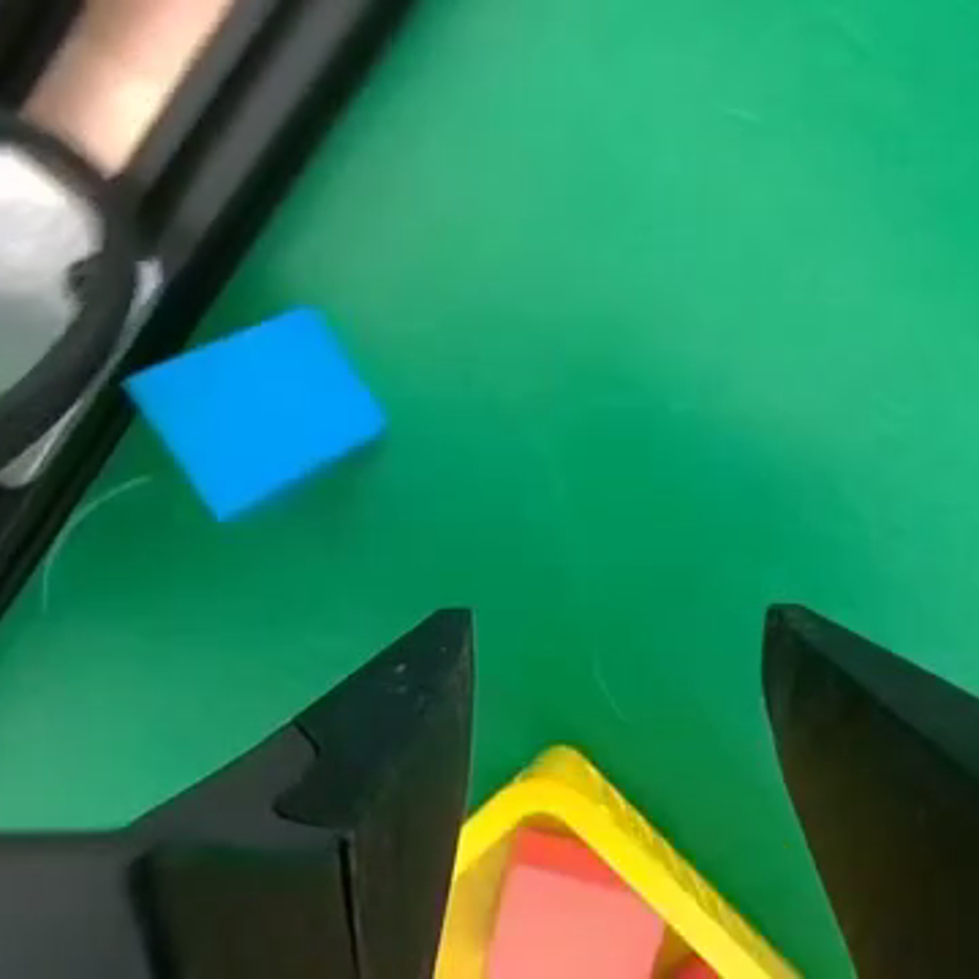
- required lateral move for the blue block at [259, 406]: Left
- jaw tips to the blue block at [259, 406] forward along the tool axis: 5 centimeters
